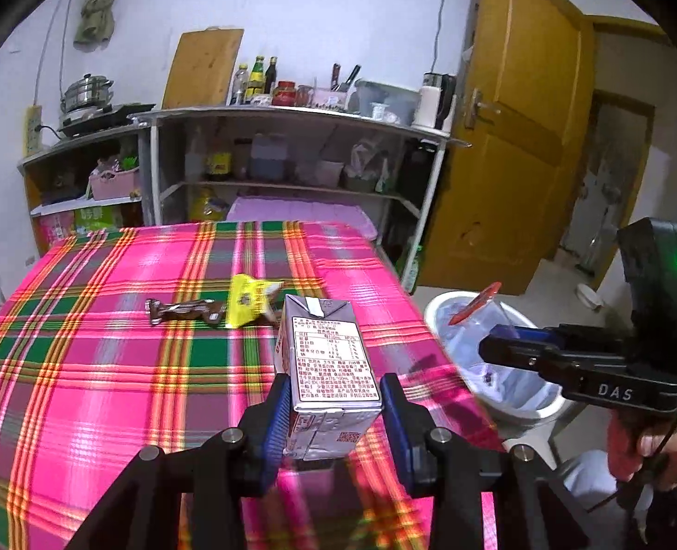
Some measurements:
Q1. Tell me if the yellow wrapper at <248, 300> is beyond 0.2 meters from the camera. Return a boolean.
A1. True

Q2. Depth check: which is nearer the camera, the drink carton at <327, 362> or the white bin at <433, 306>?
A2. The drink carton

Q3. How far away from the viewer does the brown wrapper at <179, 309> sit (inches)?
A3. 9.5 inches

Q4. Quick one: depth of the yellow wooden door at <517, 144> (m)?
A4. 1.029 meters

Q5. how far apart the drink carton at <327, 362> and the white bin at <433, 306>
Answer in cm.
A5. 29.9 centimeters

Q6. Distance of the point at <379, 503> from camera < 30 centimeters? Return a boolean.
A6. True

